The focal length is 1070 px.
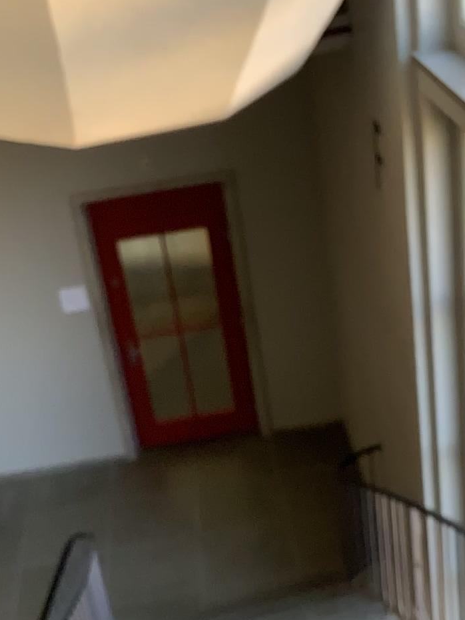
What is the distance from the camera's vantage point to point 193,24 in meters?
3.96

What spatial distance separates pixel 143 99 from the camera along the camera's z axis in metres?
4.86

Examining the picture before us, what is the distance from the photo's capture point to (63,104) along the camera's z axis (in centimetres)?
473

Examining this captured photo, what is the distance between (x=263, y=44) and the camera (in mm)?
4510
